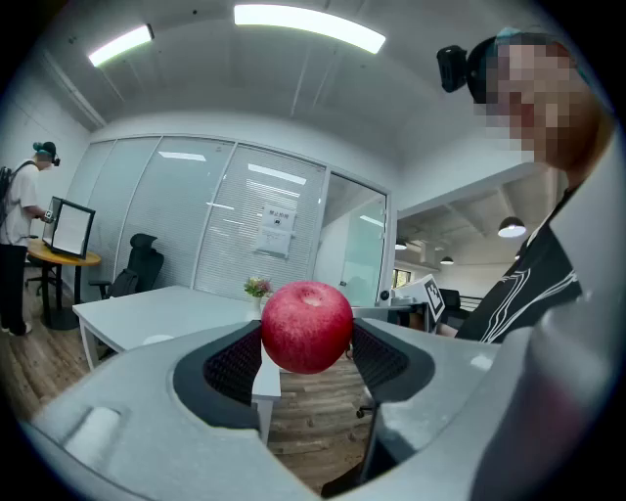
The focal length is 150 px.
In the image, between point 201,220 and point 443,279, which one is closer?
point 201,220

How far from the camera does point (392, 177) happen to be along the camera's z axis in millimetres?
2040

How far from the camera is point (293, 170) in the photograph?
163.0cm

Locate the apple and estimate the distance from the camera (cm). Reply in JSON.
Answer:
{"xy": [306, 326], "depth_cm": 7.8}

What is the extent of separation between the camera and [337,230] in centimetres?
175.0

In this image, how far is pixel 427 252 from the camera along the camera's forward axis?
4.070 metres

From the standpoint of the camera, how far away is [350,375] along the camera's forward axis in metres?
1.440

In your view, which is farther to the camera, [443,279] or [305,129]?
[443,279]

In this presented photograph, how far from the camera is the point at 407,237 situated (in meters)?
3.730

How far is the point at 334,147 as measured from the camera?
1.810 meters

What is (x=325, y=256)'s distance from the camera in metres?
1.665

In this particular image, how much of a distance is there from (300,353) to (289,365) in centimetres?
1.5

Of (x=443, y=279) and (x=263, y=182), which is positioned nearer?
(x=263, y=182)

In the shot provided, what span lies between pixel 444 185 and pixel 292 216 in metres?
1.848

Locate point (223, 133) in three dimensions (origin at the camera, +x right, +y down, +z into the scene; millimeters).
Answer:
(-1122, -1466, 1429)

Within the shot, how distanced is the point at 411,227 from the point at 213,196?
407.9cm

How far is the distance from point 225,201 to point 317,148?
4.381 ft

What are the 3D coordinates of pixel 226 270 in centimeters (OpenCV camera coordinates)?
(-83.9, 21.7, 132.8)
